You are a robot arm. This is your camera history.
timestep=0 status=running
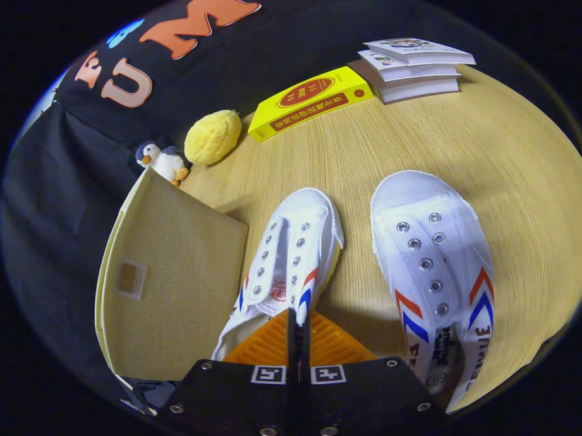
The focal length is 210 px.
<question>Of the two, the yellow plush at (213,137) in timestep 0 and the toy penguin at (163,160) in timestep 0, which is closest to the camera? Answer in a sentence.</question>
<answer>It looks like the yellow plush is nearer.</answer>
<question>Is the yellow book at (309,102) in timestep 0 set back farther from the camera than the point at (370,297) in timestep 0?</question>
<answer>Yes</answer>
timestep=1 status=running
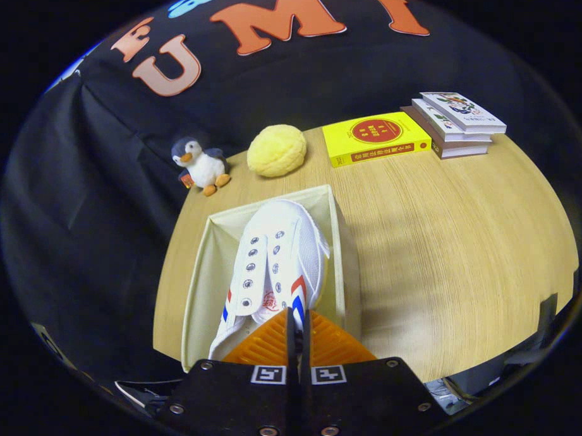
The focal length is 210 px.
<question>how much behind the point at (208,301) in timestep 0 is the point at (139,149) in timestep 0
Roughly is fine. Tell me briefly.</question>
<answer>Roughly 333 millimeters farther from the camera.</answer>
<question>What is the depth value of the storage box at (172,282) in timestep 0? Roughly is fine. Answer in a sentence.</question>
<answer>It's 180 millimeters away.</answer>
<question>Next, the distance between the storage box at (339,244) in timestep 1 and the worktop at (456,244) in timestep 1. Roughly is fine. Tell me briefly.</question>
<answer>Close to 252 millimeters.</answer>
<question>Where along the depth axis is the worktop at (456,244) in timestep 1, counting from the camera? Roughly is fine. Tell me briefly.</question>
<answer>Estimated at 271 millimeters.</answer>
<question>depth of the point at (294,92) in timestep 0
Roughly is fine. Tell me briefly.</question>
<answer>410 millimeters, roughly.</answer>
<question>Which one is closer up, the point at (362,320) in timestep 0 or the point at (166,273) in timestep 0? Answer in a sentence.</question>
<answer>The point at (362,320) in timestep 0 is closest.</answer>
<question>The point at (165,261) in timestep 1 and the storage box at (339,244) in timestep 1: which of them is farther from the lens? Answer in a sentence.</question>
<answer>The point at (165,261) in timestep 1 is the more distant one.</answer>
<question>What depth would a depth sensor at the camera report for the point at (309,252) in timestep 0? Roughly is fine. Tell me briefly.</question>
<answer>Estimated at 164 millimeters.</answer>
